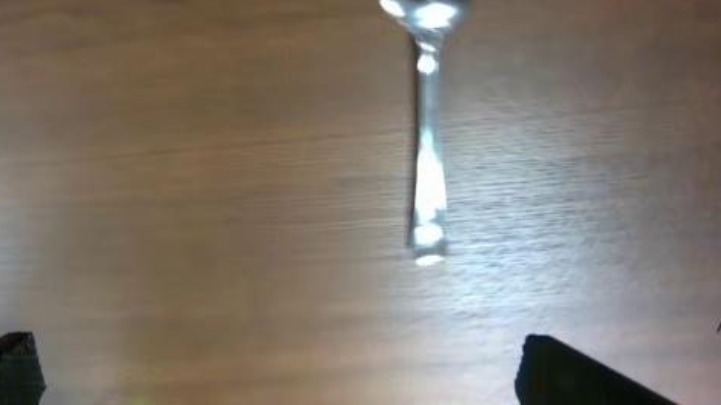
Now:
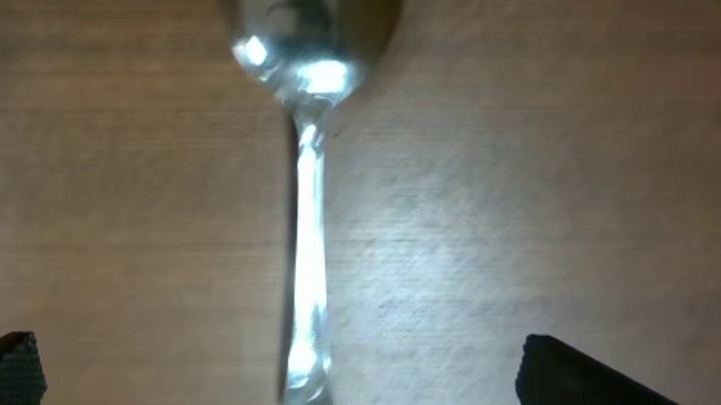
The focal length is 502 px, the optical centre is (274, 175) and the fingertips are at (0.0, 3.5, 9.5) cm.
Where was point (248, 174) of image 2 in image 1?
[386, 86]
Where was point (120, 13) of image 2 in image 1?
out of view
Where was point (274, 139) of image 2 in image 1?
[403, 61]
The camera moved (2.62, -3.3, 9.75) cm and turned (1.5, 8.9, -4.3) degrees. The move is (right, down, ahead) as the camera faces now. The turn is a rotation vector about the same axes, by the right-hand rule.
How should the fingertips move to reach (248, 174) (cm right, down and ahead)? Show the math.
In image 1: (386, 86)
Lens distortion: small
With the camera's turn undone = (386, 86) rotated by (-1.5, -8.9, 4.3) degrees = (312, 107)
Shift in y = 107 - 174 = -67 px
Pixels from centre = 107 - 175 = -68 px
Depth = (focal length · move down - pixels from centre · move ahead) / shift = (502 · (-3.3) - (-68) · 9.75) / (-67) = (-1656.6 - (-663)) / (-67) = -993.6 / (-67) = 14.8 cm
Right of the camera = (x - centre x) · depth / focal length = (248 - 274) · 14.8 / 502 = -0.8 cm
Down from the camera = (y - centre y) · depth / focal length = (174 - 175) · 14.8 / 502 = 0.0 cm
Offset = (right, down, depth) - fingertips = (-0.8, 0.0, 14.8) - (0.0, 3.5, 9.5) = (-0.8, -3.5, 5.3) cm
If I closed now, would that point be between the fingertips? no
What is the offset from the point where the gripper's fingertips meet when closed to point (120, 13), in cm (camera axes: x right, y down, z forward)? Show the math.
In image 1: out of view, so can't triangulate
Depth by eye ≈ 12.2 cm
Right of the camera = (x - centre x) · depth / focal length = (120 - 274) · 12.2 / 502 = -3.7 cm
Down from the camera = (y - centre y) · depth / focal length = (13 - 175) · 12.2 / 502 = -3.9 cm
Offset = (right, down, depth) - fingertips = (-3.7, -3.9, 12.2) - (0.0, 3.5, 9.5) = (-3.7, -7.4, 2.7) cm
If I closed now, would that point be between the fingertips? no
